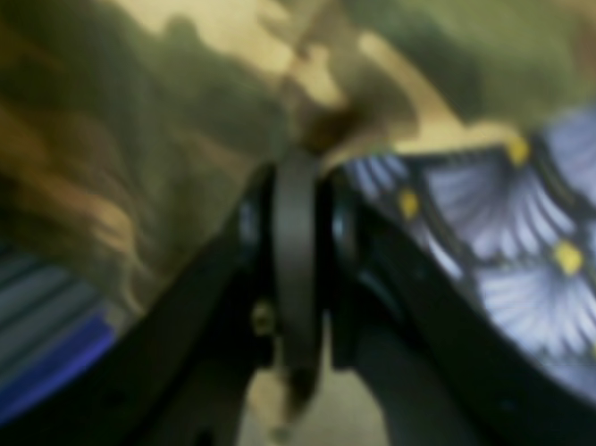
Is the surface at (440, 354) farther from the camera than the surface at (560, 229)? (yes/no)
no
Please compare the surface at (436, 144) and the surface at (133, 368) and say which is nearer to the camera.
Comparing how far the surface at (436, 144) and the surface at (133, 368) are from the camera, the nearer is the surface at (133, 368).
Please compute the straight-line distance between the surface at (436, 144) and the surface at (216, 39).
distance from the surface at (436, 144) to the surface at (216, 39) is roughly 5.2cm
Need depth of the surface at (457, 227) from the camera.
Looking through the camera, the surface at (457, 227) is about 11.6cm away.
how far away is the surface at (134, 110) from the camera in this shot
The distance from the camera to the surface at (134, 110) is 11.7cm.
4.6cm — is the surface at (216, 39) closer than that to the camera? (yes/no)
no
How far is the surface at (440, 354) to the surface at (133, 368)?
The real-world distance between the surface at (440, 354) and the surface at (133, 368) is approximately 4.0cm.
